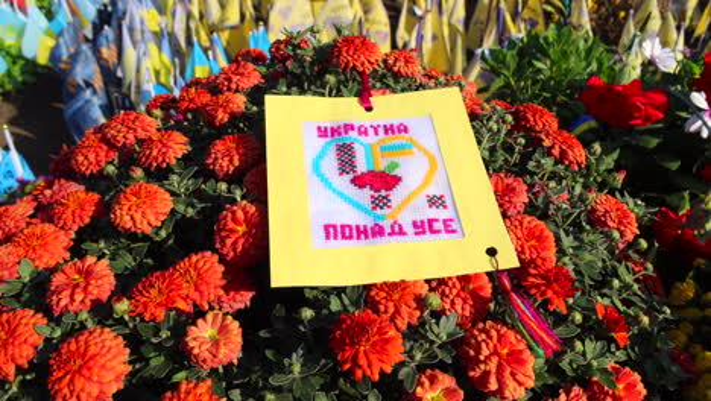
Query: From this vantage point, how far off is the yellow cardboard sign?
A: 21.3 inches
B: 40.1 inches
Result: A
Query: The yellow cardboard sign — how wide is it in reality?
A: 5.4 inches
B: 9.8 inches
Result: A
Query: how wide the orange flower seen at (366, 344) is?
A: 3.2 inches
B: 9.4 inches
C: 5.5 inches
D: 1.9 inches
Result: D
